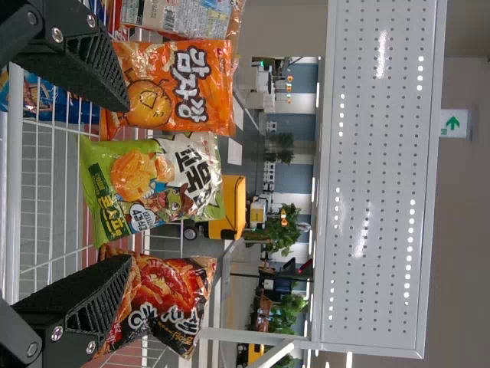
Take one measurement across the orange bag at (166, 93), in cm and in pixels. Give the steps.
Physical size ≈ 13.2 cm
Endpoints: (165, 43), (168, 130)
Size in the image = √((168 − 165)² + (130 − 43)²) = 87 px
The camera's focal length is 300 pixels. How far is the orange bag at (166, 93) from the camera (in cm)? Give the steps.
Depth = focal length × physical size ÷ size in the image = 300 × 13.2 ÷ 87 = 45.5 cm
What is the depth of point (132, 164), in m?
0.439
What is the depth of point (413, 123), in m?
0.509
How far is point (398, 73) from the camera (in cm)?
50.8
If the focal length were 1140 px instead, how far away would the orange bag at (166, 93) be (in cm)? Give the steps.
Depth = focal length × physical size ÷ size in the image = 1140 × 13.2 ÷ 87 = 173.0 cm
